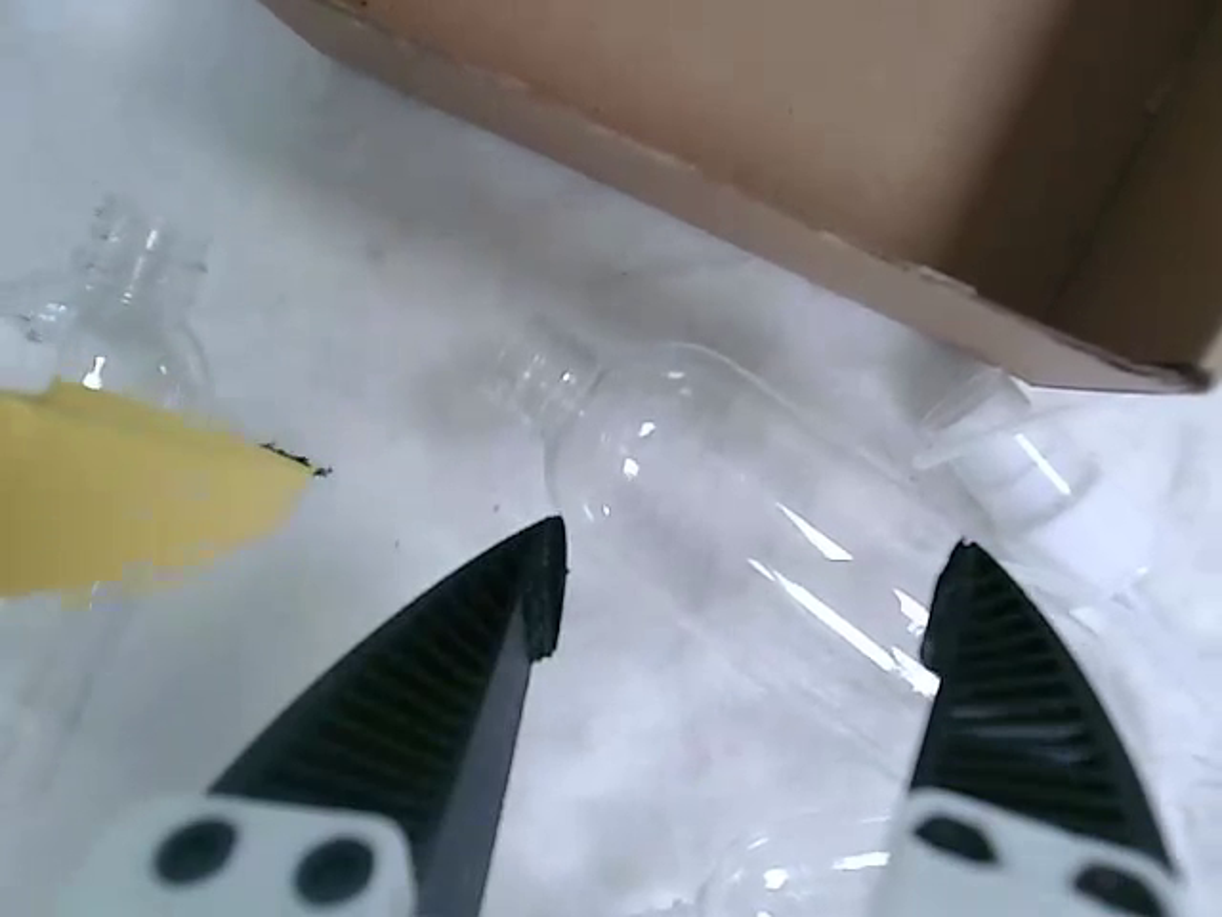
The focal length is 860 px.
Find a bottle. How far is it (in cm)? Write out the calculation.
Location: (791, 549)
Edge pixels: (676, 603), (801, 416)
Size in the image = sqrt((801 - 676)^2 + (603 - 416)^2) = 225 px
Physical size: about 4.9 cm
Depth = focal length * physical size / size in the image = 860 * 4.9 / 225 = 18.7 cm
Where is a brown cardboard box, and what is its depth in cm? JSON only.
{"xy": [990, 170], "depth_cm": 18.1}
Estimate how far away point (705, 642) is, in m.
0.19
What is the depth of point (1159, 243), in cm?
14.8
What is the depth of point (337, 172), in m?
0.19
